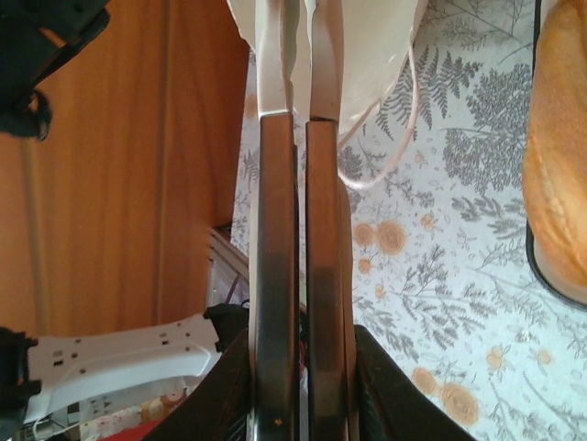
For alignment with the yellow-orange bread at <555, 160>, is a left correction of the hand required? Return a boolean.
False
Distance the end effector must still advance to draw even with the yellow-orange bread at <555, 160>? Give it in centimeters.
15.1 centimeters.
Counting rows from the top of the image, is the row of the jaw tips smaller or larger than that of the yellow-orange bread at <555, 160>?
Larger.
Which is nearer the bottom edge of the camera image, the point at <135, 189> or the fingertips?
The fingertips.
